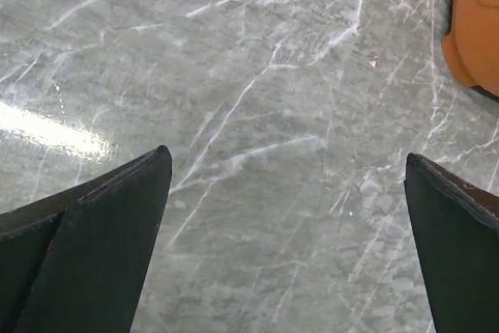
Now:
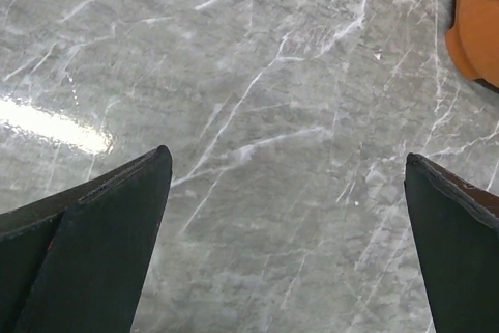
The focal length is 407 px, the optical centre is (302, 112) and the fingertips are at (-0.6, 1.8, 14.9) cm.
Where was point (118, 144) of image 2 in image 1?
[106, 154]
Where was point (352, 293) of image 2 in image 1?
[346, 305]
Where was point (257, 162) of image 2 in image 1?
[249, 171]
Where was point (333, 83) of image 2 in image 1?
[327, 91]
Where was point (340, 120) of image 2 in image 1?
[334, 129]
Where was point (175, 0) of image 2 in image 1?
[166, 7]
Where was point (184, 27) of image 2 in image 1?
[175, 34]
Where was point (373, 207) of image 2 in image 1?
[367, 218]
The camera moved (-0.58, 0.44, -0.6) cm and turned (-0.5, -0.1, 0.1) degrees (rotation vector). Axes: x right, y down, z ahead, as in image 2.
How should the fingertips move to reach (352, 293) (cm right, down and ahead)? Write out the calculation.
Same point in image 1: (346, 305)
Lens distortion: small
With the camera's turn undone = (346, 305) rotated by (0.5, 0.1, -0.1) degrees = (347, 301)
Parallax in y = 301 - 293 = 8 px, too small to triangulate
Estimated depth ≈ 36.6 cm
Right of the camera = (x - centre x) × depth / focal length = (352 - 302) × 36.6 / 407 = 4.5 cm
Down from the camera = (y - centre y) × depth / focal length = (293 - 112) × 36.6 / 407 = 16.3 cm
Offset = (right, down, depth) - fingertips = (4.5, 16.3, 36.6) - (-0.6, 1.8, 14.9) = (5.1, 14.5, 21.7) cm
Would the fingertips close on that exact spot? no
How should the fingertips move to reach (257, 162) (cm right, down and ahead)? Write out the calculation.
Same point in image 1: (249, 171)
Lens distortion: small
With the camera's turn undone = (249, 171) rotated by (0.5, 0.1, -0.1) degrees = (250, 167)
Parallax in x = 250 - 257 = -7 px, too small to triangulate
Estimated depth ≈ 34.8 cm
Right of the camera = (x - centre x) × depth / focal length = (257 - 302) × 34.8 / 407 = -3.8 cm
Down from the camera = (y - centre y) × depth / focal length = (162 - 112) × 34.8 / 407 = 4.3 cm
Offset = (right, down, depth) - fingertips = (-3.8, 4.3, 34.8) - (-0.6, 1.8, 14.9) = (-3.2, 2.5, 19.9) cm
Would the fingertips close on that exact spot? no
